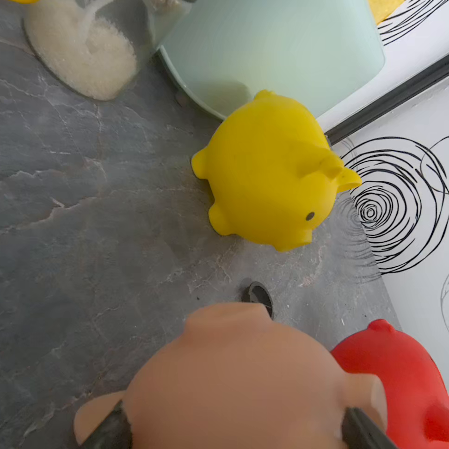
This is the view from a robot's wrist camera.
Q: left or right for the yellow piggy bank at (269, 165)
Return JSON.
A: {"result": "right"}
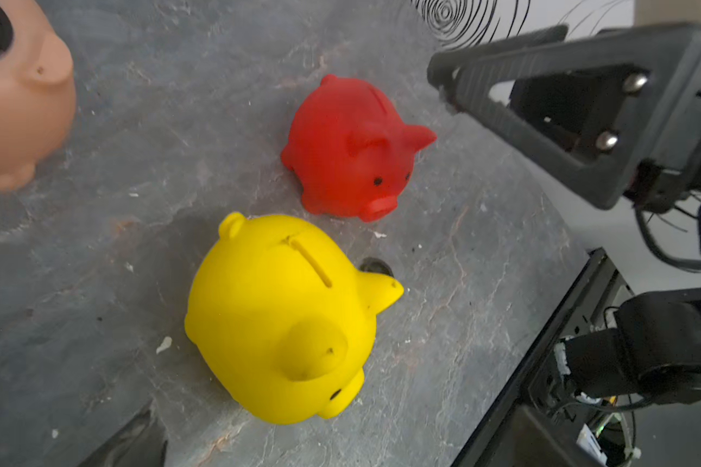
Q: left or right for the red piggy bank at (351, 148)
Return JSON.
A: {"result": "right"}
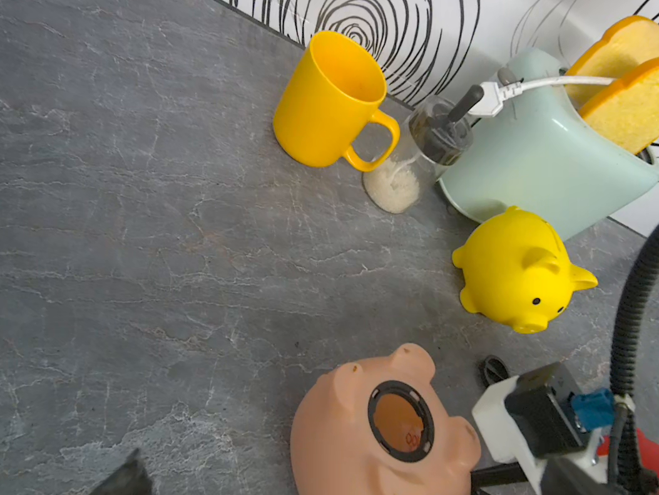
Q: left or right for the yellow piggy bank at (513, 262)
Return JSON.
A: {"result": "right"}
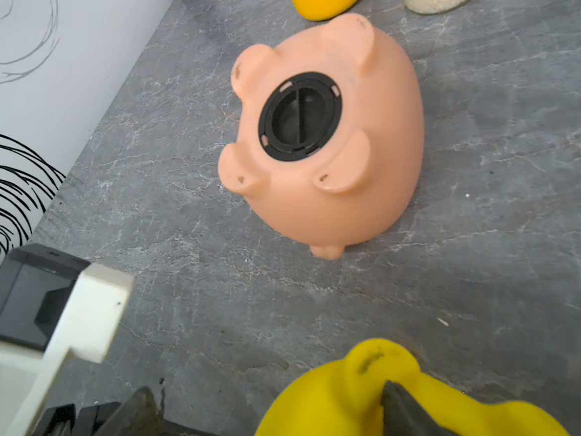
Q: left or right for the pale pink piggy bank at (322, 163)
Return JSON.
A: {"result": "right"}
